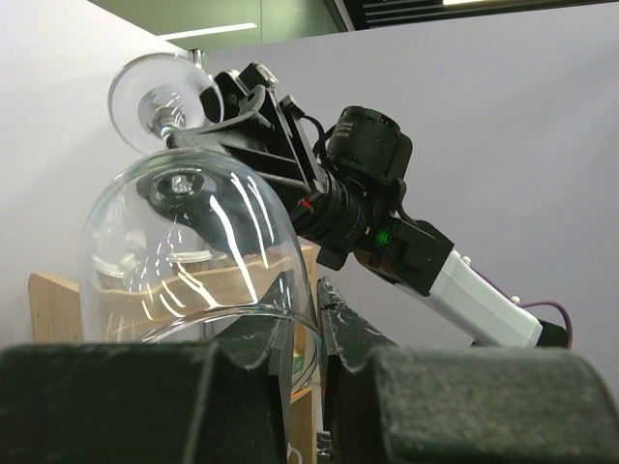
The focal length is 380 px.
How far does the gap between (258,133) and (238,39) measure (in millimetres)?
3150

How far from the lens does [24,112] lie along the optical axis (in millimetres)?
568

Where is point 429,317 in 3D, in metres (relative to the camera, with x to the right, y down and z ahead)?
(0.270, 0.186, 0.853)

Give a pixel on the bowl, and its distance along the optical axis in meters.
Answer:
(193, 251), 0.136 meters

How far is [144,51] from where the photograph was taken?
0.789 metres

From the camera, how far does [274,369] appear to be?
68 millimetres

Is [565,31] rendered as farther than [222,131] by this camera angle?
Yes

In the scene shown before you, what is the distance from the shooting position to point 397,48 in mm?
801

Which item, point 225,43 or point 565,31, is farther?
point 225,43

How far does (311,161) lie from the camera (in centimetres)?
25.0

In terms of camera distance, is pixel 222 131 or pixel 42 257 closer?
pixel 222 131

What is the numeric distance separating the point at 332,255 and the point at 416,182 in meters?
0.553

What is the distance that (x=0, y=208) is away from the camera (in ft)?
1.779

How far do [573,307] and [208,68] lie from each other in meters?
0.992

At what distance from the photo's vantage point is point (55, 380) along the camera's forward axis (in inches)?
1.25

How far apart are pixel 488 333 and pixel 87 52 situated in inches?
30.46

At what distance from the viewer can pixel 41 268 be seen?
1.968 feet

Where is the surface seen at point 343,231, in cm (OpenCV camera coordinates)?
(2.7, -0.3, 30.8)
